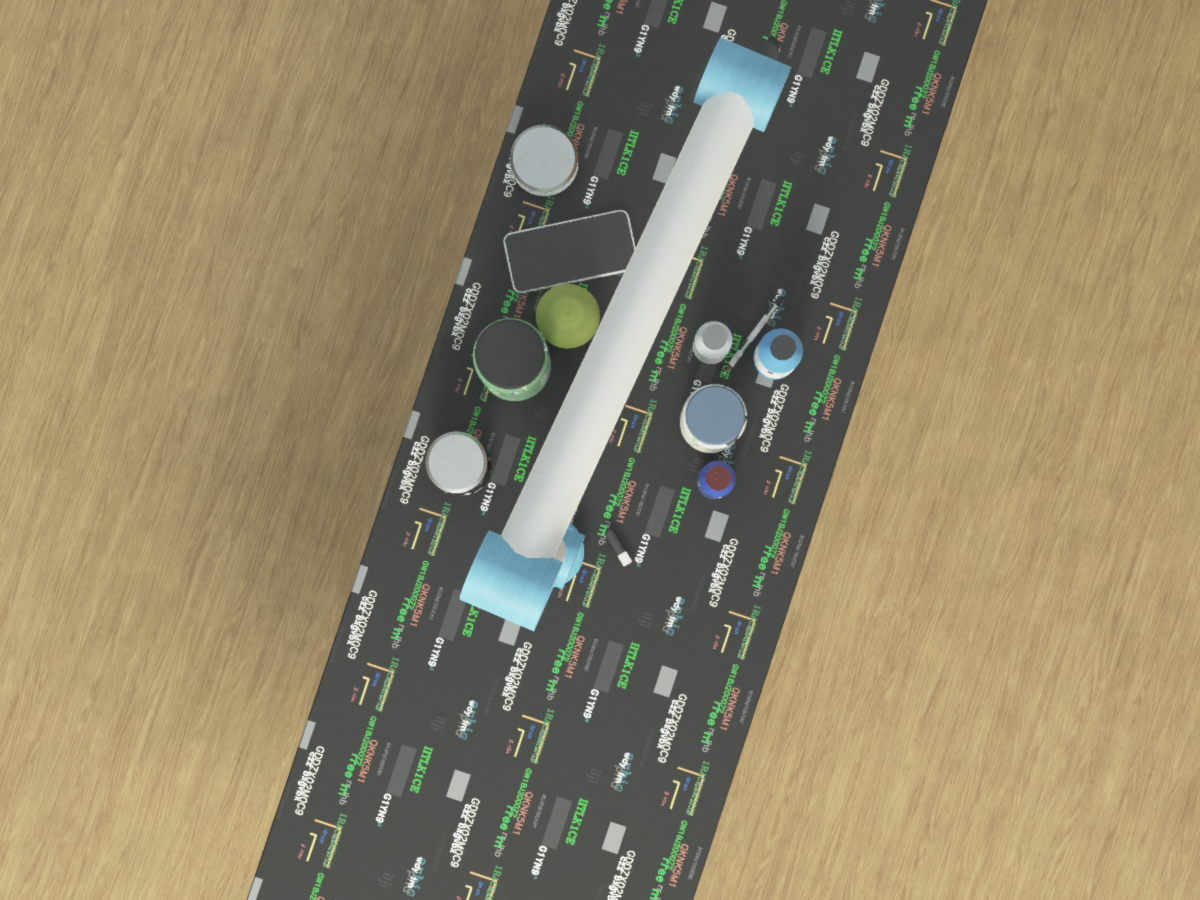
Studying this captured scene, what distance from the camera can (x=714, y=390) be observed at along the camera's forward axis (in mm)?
2670

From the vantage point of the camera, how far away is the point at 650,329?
2.088 metres

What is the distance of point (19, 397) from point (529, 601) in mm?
1966

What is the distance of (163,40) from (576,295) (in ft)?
4.456

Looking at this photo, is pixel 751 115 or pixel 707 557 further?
pixel 707 557

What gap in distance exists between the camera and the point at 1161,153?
12.341ft

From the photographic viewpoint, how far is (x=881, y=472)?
12.249ft

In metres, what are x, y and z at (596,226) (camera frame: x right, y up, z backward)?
(-0.004, 0.279, -2.797)

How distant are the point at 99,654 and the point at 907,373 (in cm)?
142.6

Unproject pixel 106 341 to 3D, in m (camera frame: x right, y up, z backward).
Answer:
(-0.827, 0.182, -3.750)

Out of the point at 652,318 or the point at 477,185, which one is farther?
the point at 477,185

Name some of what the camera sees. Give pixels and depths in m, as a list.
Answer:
- bottle (778, 353): 2.661 m

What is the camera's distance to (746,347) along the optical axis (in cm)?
279.0

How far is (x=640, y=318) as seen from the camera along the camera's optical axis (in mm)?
2081

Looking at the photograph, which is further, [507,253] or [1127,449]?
[1127,449]

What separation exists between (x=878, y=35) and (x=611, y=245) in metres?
0.430

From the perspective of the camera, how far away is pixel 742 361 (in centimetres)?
279.5

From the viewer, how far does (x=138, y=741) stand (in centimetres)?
371.3
